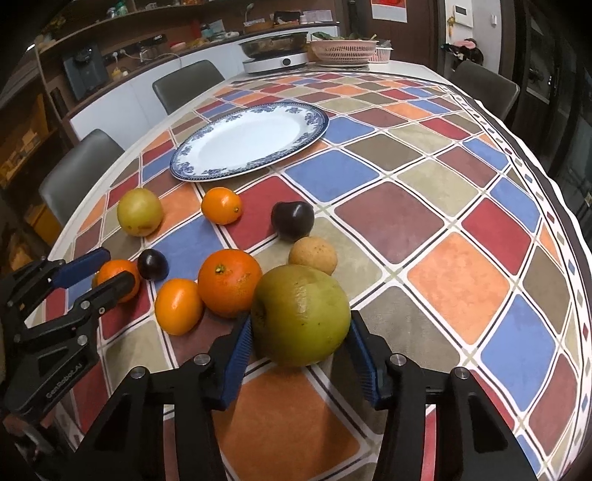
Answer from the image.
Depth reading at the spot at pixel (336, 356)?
4.5 in.
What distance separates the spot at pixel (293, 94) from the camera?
15.1 in.
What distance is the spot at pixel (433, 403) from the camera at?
2.4 in.
